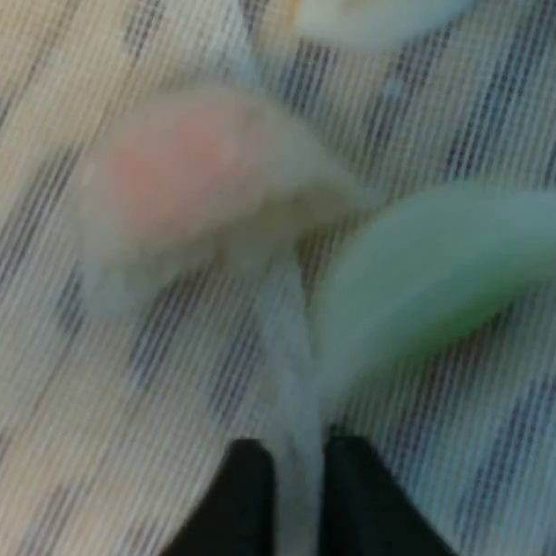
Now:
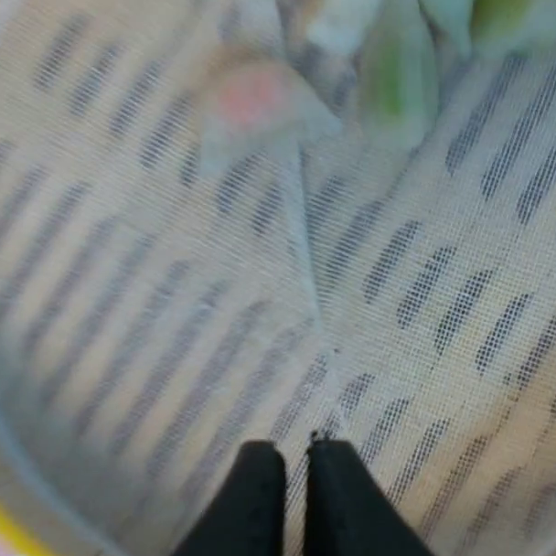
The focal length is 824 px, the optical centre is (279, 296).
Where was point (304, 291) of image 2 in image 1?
hidden
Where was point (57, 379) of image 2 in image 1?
out of view
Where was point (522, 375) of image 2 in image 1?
out of view
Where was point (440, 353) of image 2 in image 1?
out of view
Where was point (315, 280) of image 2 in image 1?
hidden
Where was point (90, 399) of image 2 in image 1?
out of view
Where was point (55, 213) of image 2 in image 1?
out of view
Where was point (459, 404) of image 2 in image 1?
out of view
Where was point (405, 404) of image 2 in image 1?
out of view
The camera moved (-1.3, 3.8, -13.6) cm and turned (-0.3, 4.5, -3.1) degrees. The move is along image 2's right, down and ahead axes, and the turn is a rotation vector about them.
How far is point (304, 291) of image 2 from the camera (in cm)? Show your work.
Same point in image 1: hidden, so can't triangulate
Depth ≈ 26.1 cm
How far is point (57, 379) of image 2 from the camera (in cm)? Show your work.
Same point in image 1: out of view, so can't triangulate
Depth ≈ 26.1 cm
